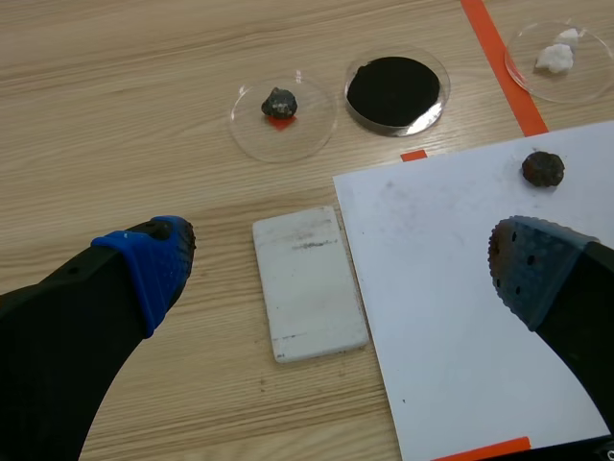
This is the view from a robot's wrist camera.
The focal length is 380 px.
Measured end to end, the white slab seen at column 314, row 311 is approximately 10.1 cm.
